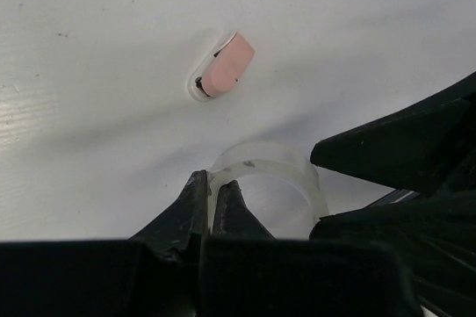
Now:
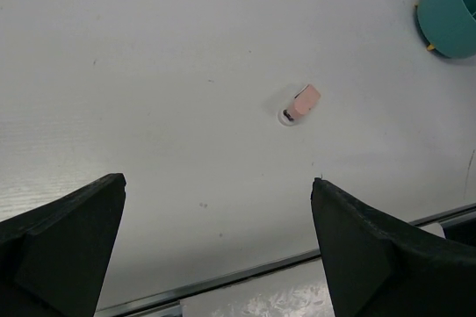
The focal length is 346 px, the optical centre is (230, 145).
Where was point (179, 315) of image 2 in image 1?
out of view
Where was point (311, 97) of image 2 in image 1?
[239, 56]
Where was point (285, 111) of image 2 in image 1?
[199, 81]
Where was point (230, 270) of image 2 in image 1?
out of view
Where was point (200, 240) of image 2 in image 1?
hidden
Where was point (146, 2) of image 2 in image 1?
out of view
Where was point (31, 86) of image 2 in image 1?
out of view
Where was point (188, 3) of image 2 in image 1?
out of view
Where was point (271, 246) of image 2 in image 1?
hidden
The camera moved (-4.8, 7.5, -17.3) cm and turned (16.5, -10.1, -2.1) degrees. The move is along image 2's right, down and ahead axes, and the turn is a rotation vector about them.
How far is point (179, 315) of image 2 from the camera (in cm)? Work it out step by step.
Match in image 1: out of view, so can't triangulate
Depth ≈ 36.9 cm
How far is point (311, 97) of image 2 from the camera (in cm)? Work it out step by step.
Match in image 1: (239, 56)
Lens distortion: small
Corrected for the turn = (239, 56) rotated by (-16.5, 10.1, 2.1) degrees = (302, 159)
Shift in y = 159 - 97 = 62 px
Pixels from centre = 159 - 145 = 14 px
Depth = (focal length * move down - pixels from centre * move ahead) / shift = (346 * 7.5 - 14 * (-17.3)) / 62 = (2595 - (-242.2)) / 62 = 2837.2 / 62 = 45.8 cm
